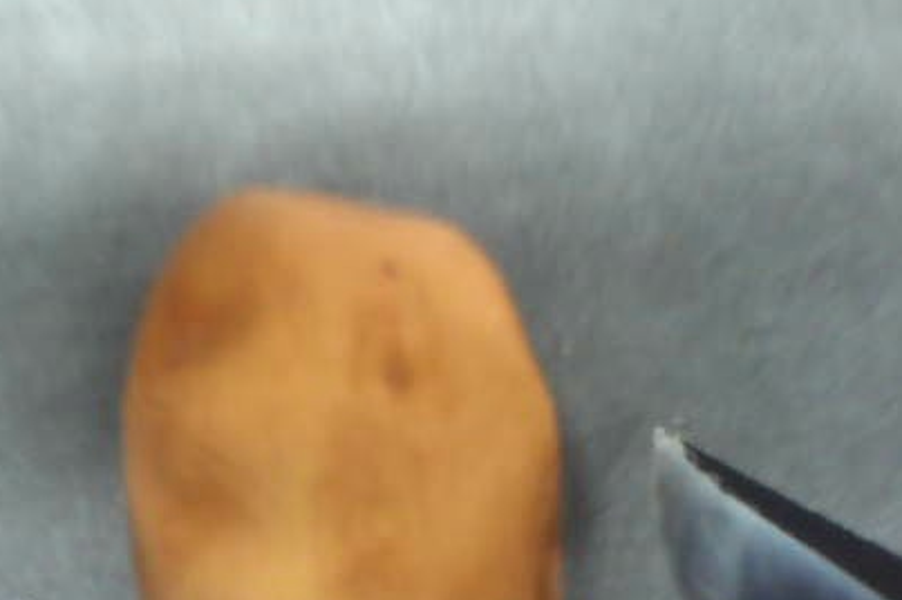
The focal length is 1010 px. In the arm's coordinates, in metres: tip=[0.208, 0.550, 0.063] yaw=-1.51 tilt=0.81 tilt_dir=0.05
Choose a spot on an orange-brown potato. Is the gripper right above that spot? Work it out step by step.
Orange-brown potato: pixel (330, 381)
Going straight down, the gripper lands at: (323, 460)
Error right in the image ≈ 0.000 m
Error up in the image ≈ 0.005 m
Image right, in the arm's axes = (cos(yaw), sin(yaw)) = (cos(-1.51), sin(-1.51)) = (0.061, -0.998)
Image up, in the arm's axes = (-sin(yaw), cos(yaw)) = (0.998, 0.061)
Move = error right × image right + error up × image up = 0.000 × (0.061, -0.998) + 0.005 × (0.998, 0.061) = (0.005, 0.000) m
Goal = tip + move = (0.208, 0.550) + (0.005, 0.000) = (0.213, 0.550) m
Length of the move = √(0.005² + 0.000²) = 0.005 m
Lined up (within 0.02 m)? 0.005 < 0.02, so yes
